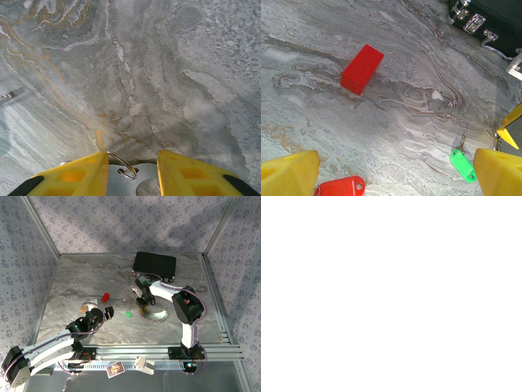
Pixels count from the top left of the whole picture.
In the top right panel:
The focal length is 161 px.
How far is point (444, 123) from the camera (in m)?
0.245
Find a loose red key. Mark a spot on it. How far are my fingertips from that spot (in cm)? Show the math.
Where the fingertips would meet: pixel (395, 158), depth ~ 9.3 cm
Loose red key: pixel (340, 188), depth ~ 15.6 cm
Forward = object depth - fingertip depth = 15.6 - 9.3 = 6.3 cm
Right of the fingertips ~ -5.3 cm
Down from the fingertips ~ 5.3 cm
Total distance = sqrt(forward**2 + right**2 + down**2) = sqrt(6.3**2 + (-5.3)**2 + 5.3**2) = 9.8 cm
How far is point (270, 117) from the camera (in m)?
0.166
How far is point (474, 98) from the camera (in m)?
0.293
